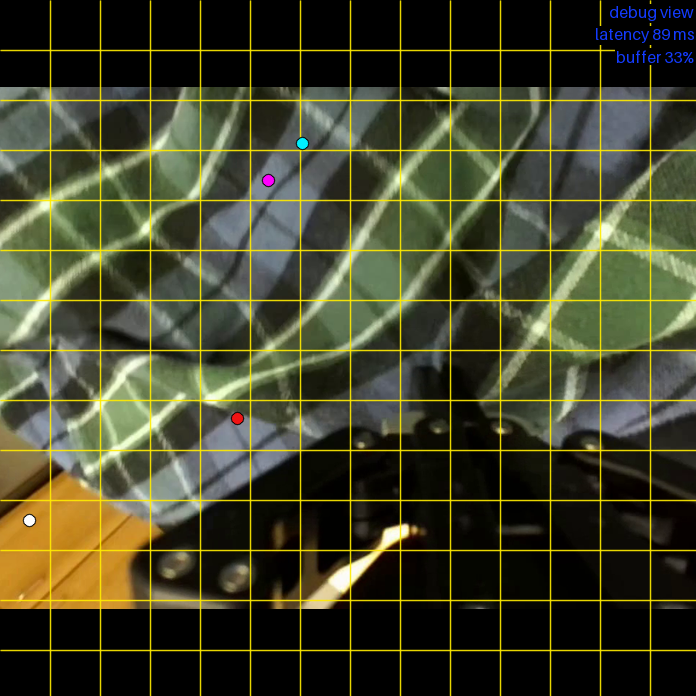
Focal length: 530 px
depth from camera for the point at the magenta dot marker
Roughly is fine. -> 214 millimetres
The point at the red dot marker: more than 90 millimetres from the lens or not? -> yes
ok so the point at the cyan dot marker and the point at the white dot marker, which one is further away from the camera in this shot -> the point at the white dot marker
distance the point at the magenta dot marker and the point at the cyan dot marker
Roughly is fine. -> 20 millimetres
